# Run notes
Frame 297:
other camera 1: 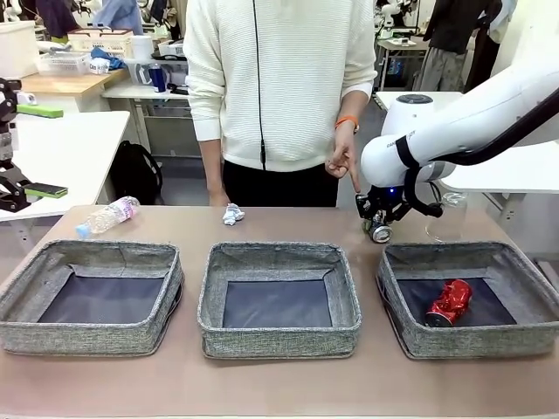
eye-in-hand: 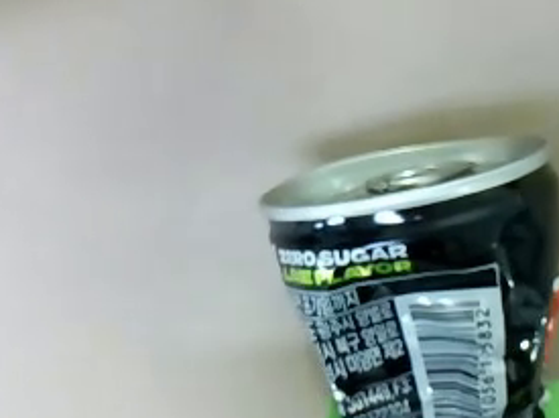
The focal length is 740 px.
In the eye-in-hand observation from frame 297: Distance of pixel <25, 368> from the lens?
It's about 0.180 m away.
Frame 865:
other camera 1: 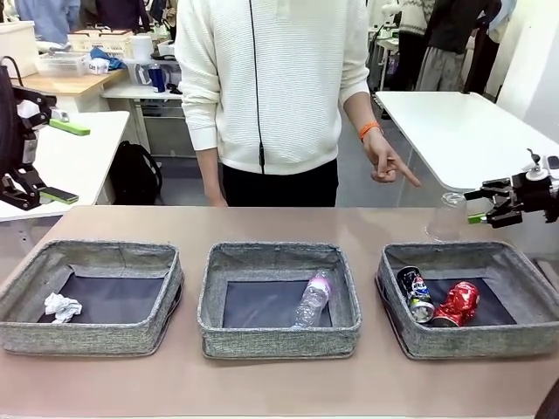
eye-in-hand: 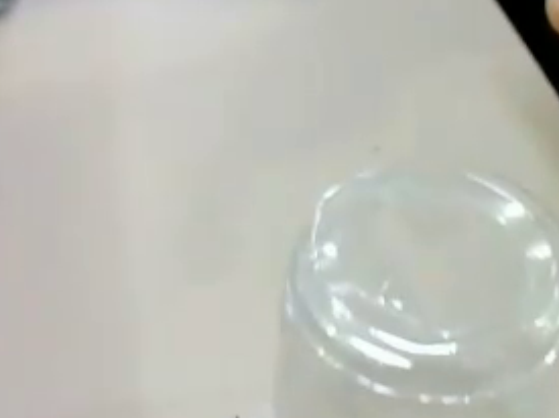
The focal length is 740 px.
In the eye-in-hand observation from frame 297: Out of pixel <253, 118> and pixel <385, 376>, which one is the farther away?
Farther: pixel <253, 118>
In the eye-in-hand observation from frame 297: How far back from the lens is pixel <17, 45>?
It's 0.162 m away.
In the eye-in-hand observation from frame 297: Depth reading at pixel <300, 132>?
0.151 m or so.
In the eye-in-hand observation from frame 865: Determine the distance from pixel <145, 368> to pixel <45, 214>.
0.090 m or so.
